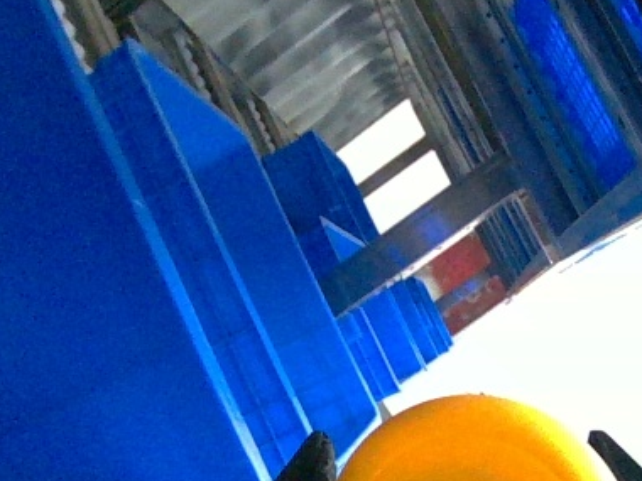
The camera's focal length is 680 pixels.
Next, the distance between the surface at [551, 71] and the surface at [438, 211].
~24.4 cm.
What is the Euclidean distance between the surface at [463, 478] and the surface at [289, 230]?
~78.8 cm.
Need depth of the surface at [431, 429] from the camera.
~7.9 cm.
Can you see whether the surface at [463, 478] or the surface at [232, 152] is farther from the camera?
The surface at [232, 152].
Give the depth of the surface at [517, 43] relative to the camera.
~90.5 cm.
